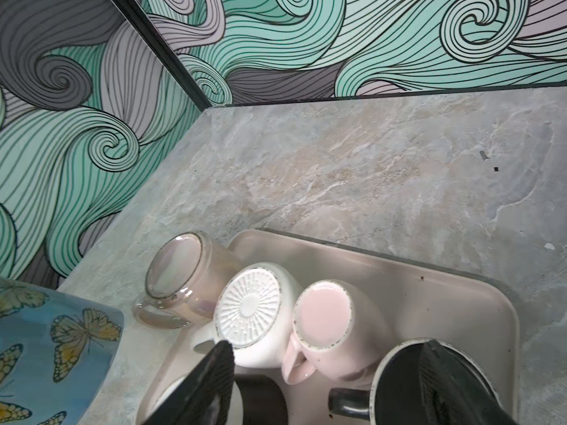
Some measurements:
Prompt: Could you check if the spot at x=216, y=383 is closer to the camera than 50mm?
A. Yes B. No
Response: B. No

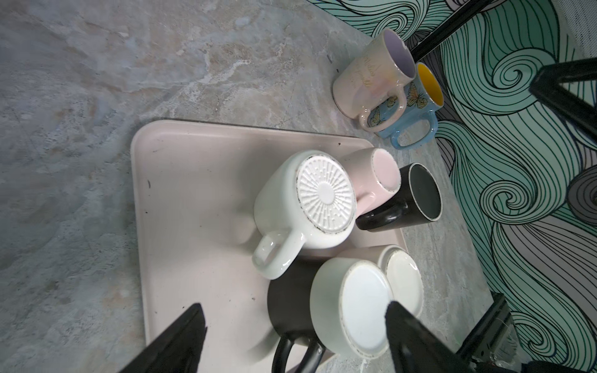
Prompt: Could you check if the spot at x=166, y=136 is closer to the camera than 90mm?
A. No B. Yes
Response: A. No

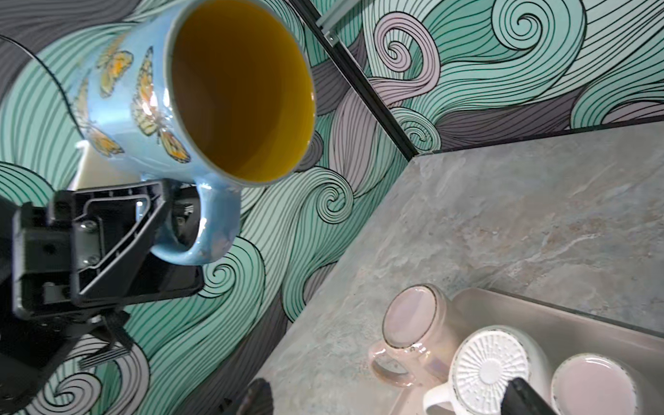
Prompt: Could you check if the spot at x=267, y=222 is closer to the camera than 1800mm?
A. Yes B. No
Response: A. Yes

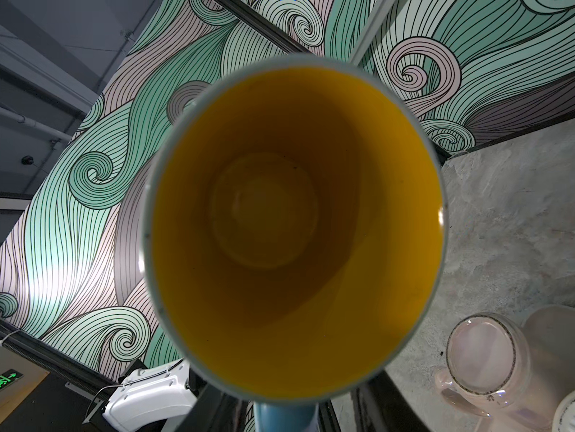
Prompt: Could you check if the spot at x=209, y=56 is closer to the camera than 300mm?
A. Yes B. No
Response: B. No

